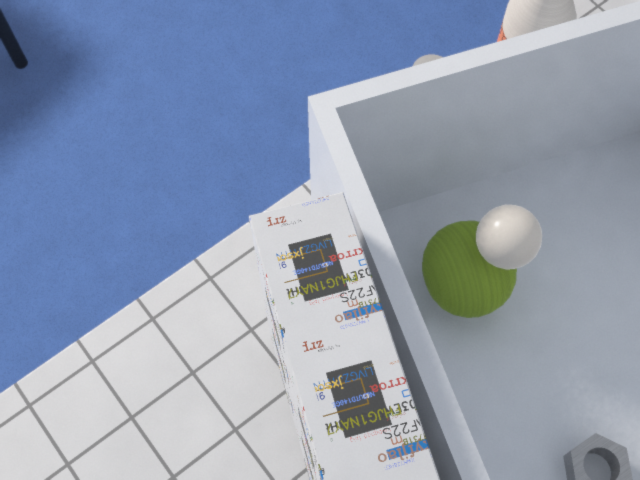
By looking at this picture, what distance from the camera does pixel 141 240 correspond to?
1625 millimetres

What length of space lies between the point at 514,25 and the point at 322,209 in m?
0.26

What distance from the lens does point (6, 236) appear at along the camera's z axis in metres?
1.63

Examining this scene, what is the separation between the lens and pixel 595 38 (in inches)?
21.93

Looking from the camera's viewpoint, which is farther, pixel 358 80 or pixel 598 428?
pixel 358 80

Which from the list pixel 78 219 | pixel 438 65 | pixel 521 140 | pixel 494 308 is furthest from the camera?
pixel 78 219

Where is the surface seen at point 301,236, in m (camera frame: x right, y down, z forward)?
(-0.010, -0.002, 0.454)

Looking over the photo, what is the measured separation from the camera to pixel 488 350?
634 millimetres

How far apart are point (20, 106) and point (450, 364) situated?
4.533 ft

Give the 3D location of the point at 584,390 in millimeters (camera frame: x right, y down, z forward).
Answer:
(192, 109, 620)

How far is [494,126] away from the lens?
2.031 feet

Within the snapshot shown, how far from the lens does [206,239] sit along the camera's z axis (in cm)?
162.5

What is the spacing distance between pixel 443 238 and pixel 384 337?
19.0 centimetres

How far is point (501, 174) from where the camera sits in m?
0.70

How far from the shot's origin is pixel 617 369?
0.63 meters

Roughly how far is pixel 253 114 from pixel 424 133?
118.4 centimetres

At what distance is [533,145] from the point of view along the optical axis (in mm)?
669

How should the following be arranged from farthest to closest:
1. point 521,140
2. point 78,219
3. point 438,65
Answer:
point 78,219
point 521,140
point 438,65

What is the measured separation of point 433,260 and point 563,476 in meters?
0.17

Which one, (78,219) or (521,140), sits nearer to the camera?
(521,140)

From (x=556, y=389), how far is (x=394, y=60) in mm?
1275

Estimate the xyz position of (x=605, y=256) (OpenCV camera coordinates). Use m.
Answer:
(0.222, 0.013, 0.665)

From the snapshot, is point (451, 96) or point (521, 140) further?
point (521, 140)
